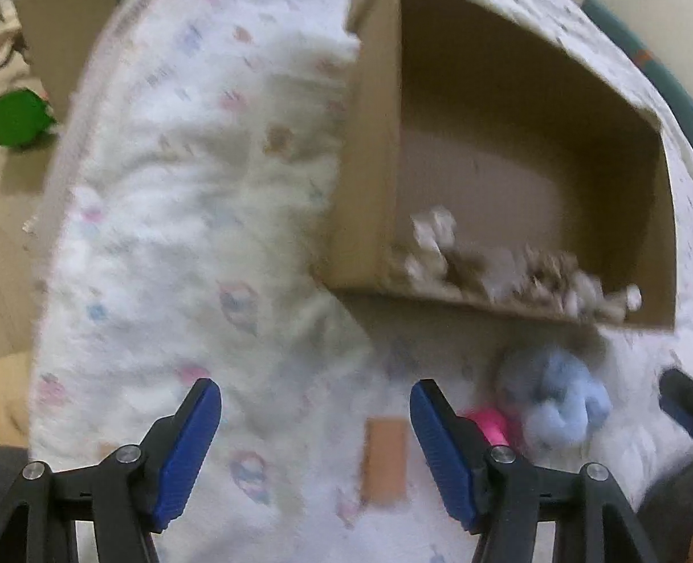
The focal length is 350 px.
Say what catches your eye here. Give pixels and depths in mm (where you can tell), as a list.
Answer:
- light blue fluffy scrunchie (557,402): 166 mm
- cardboard box (371,177): 146 mm
- green bin (12,117)

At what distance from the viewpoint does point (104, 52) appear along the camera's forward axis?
236 millimetres

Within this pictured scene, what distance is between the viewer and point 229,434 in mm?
167

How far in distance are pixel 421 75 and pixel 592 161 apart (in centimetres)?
21.5

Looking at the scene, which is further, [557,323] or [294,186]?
[557,323]

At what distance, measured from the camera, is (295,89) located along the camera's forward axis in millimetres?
264

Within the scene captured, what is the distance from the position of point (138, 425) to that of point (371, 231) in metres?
0.153

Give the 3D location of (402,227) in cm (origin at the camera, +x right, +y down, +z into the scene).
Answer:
(3.8, -3.6, 23.4)

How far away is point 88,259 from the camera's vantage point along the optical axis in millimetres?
165

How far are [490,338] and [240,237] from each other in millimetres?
180

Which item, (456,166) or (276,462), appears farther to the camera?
(456,166)

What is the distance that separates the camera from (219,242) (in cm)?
19.5

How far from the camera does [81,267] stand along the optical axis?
0.162 metres

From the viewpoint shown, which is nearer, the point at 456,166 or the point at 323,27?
the point at 456,166

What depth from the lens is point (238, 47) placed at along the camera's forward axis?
0.269 meters

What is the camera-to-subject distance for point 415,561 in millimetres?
150

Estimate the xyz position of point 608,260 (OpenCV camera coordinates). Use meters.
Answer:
(0.263, -0.022, 0.278)

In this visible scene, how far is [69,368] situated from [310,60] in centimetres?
32.4
